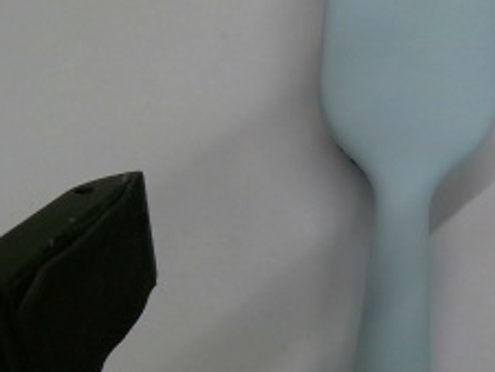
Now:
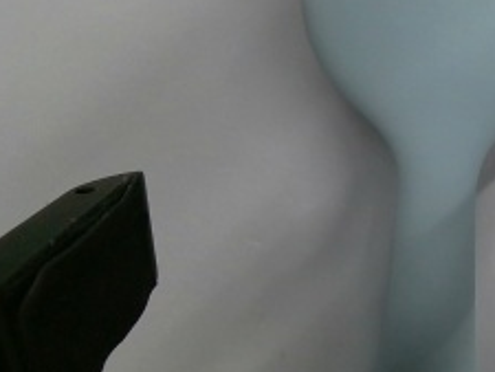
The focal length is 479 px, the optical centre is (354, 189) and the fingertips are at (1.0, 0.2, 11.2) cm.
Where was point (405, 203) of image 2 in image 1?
[380, 225]
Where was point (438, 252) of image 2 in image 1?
[406, 266]
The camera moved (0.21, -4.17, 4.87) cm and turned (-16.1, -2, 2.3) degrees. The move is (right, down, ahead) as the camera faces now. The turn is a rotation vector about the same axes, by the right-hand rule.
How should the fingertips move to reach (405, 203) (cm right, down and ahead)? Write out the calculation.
In image 1: (380, 225)
Lens distortion: small
Corrected for the turn = (380, 225) rotated by (16.1, 2, -2.3) degrees = (396, 87)
Disparity in y = 87 - 203 = -116 px
Pixels from centre = 87 - 189 = -102 px
Depth = (focal length * move down - pixels from centre * move ahead) / disparity = (479 * (-4.17) - (-102) * 4.87) / (-116) = (-1997.43 - (-496.74)) / (-116) = -1500.69 / (-116) = 12.9 cm
Right of the camera = (x - centre x) * depth / focal length = (405 - 354) * 12.9 / 479 = 1.4 cm
Down from the camera = (y - centre y) * depth / focal length = (203 - 189) * 12.9 / 479 = 0.4 cm
Offset = (right, down, depth) - fingertips = (1.4, 0.4, 12.9) - (1.0, 0.2, 11.2) = (0.4, 0.2, 1.7) cm
Between the fingers? no
